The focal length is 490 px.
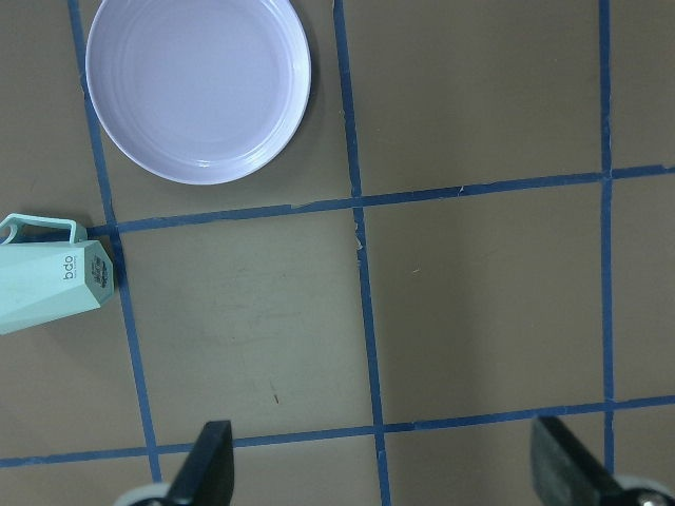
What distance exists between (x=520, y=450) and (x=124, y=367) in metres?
0.425

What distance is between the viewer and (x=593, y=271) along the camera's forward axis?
1.597 feet

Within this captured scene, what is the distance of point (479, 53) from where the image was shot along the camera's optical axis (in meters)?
0.454

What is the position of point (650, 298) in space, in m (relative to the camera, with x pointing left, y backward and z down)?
(-0.312, -0.491, 0.044)

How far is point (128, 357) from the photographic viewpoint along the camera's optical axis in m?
0.506

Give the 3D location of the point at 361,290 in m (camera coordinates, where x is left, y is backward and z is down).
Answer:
(-0.021, -0.492, 0.036)

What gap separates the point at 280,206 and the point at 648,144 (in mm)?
358

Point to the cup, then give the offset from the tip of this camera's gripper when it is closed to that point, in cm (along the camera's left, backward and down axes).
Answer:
[53,279], offset (26.3, -26.6, -3.6)

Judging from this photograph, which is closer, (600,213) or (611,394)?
(600,213)

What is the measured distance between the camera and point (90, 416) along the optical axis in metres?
0.517

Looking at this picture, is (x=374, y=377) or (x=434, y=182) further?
(x=374, y=377)

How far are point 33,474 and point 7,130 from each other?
14.37 inches

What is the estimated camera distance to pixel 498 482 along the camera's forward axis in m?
0.526

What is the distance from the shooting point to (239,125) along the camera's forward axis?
0.461 meters

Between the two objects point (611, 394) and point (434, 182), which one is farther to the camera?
point (611, 394)

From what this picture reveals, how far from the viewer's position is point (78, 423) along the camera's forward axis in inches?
20.42

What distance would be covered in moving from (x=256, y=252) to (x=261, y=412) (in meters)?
0.171

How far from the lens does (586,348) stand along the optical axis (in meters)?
0.500
